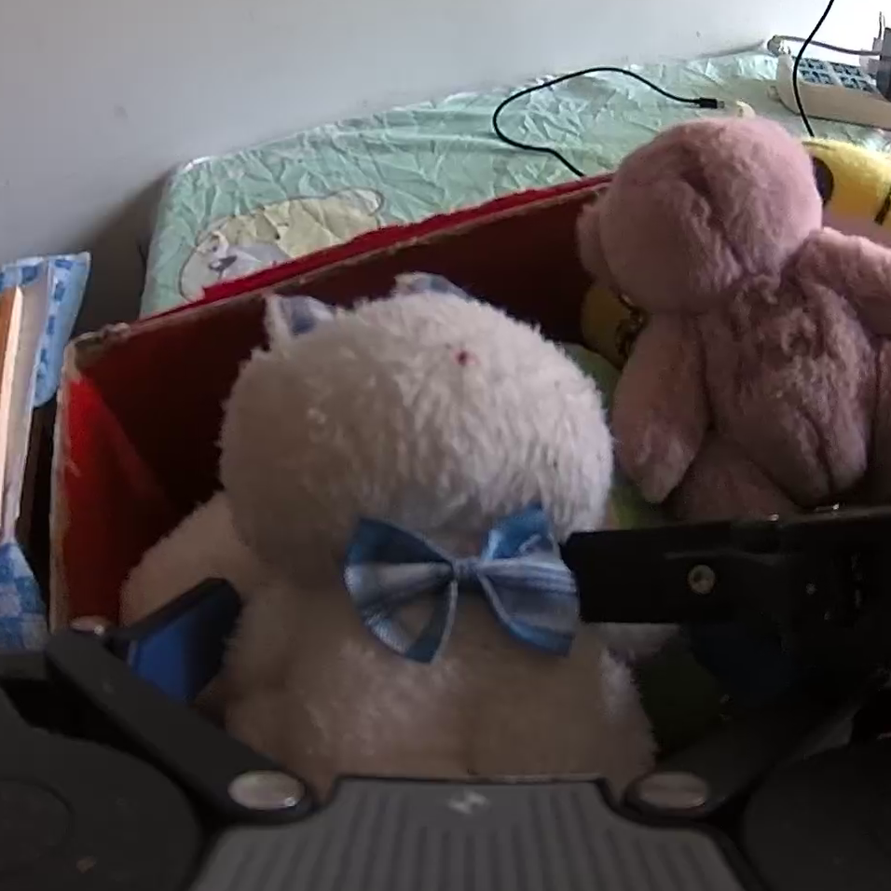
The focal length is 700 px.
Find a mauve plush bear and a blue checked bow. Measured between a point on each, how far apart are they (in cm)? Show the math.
Mauve plush bear: pixel (785, 377), depth ≈ 14.8 cm
Blue checked bow: pixel (396, 567), depth ≈ 11.2 cm
Difference across the image ≈ 9.1 cm
Depth difference = 14.8 - 11.2 = 3.6 cm
Distance = √(difference across the image² + depth difference²) = √(9.1² + 3.6²) = 9.8 cm
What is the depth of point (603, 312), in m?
0.241
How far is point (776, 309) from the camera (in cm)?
15.3
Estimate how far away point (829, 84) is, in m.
0.533
